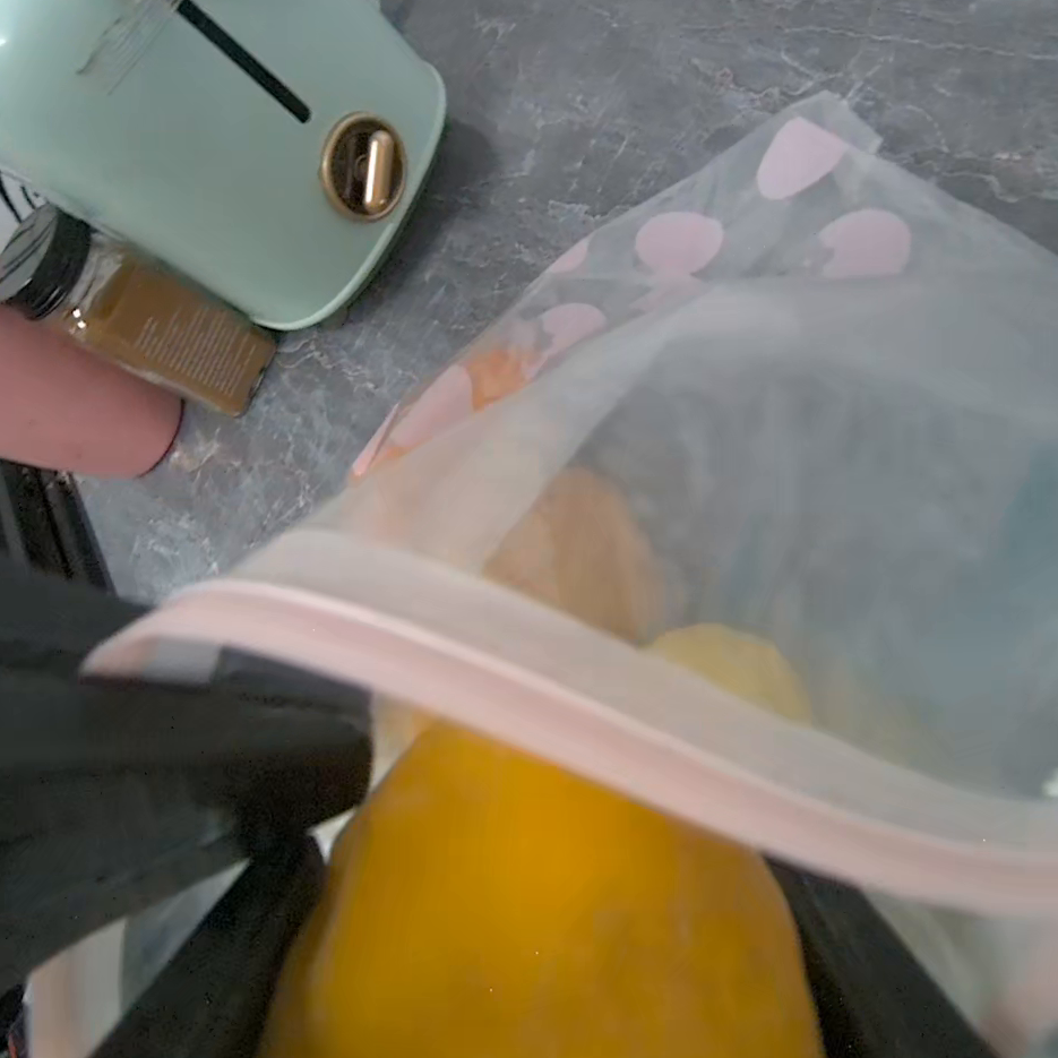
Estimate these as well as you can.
What's the range from the camera to the spice jar? (Unit: cm) 29
In this image, is the spice jar narrower than 9.2 centimeters? Yes
